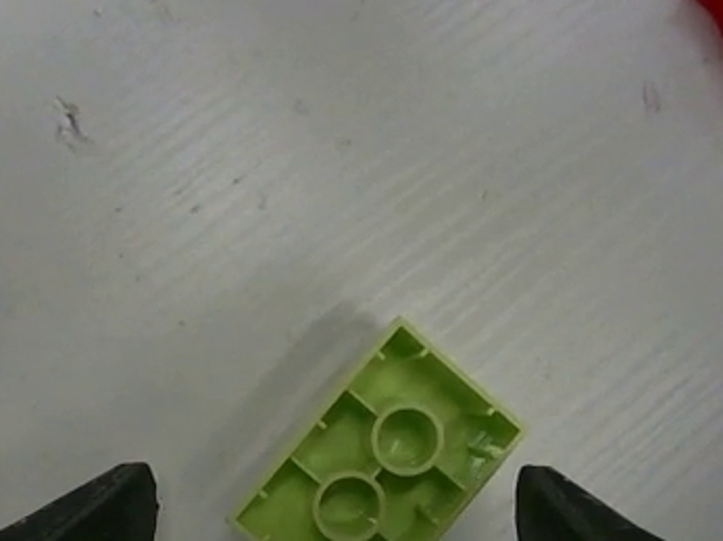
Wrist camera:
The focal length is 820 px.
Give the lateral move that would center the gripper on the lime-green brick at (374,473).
Right 0.5 centimeters
